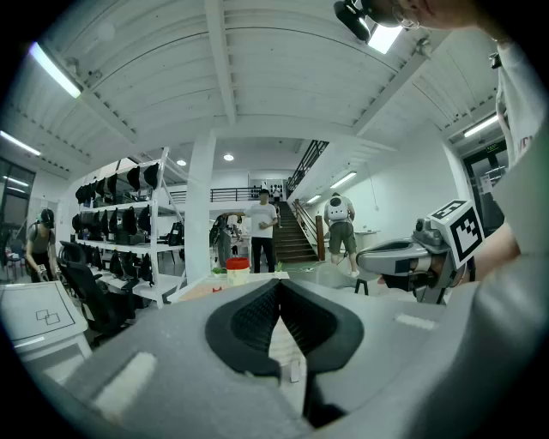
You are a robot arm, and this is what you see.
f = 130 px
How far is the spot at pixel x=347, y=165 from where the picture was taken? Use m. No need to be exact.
Around 3.2 meters.
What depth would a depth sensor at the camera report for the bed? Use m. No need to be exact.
I can't see the bed here.
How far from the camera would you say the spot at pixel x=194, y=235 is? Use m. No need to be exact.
Around 1.3 meters.
